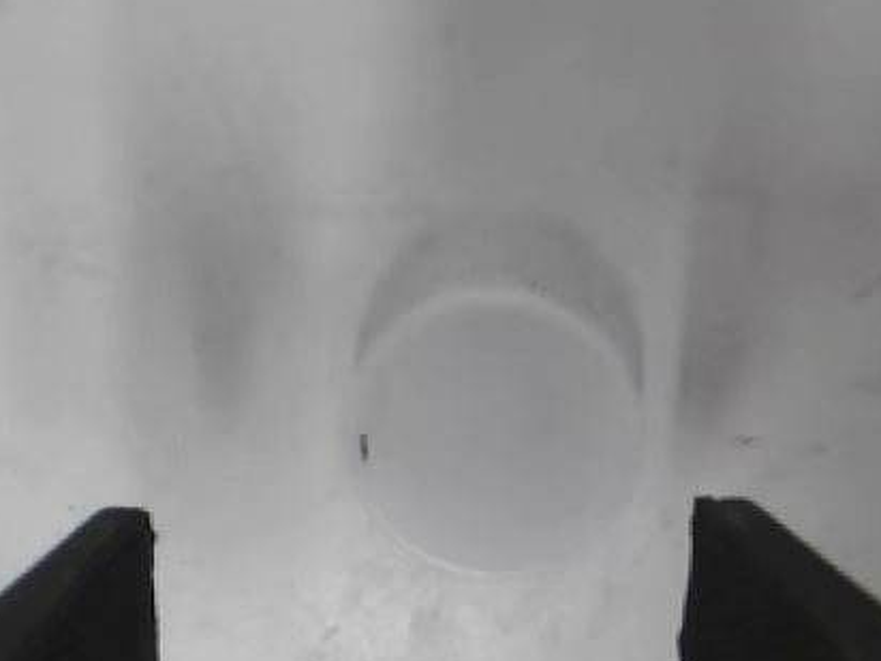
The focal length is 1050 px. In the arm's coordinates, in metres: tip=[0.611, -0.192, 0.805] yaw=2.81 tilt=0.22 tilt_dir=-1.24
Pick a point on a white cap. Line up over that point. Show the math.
White cap: pixel (497, 422)
Where the gripper would land: (444, 494)
Offset right in the picture ≈ 0.007 m
Offset up in the picture ≈ 0.011 m
Picture right, in the arm's axes = (cos(yaw), sin(yaw)) = (cos(2.81), sin(2.81)) = (-0.946, 0.326)
Picture up, in the arm's axes = (-sin(yaw), cos(yaw)) = (-0.326, -0.946)
Move = offset right × picture right + offset up × picture up = 0.007 × (-0.946, 0.326) + 0.011 × (-0.326, -0.946) = (-0.010, -0.008) m
Target = tip + move = (0.611, -0.192) + (-0.010, -0.008) = (0.601, -0.200) m
Length of the move = √((-0.010)² + (-0.008)²) = 0.013 m
Lined up to begin with (within 0.02 m)? 0.013 < 0.02, so yes
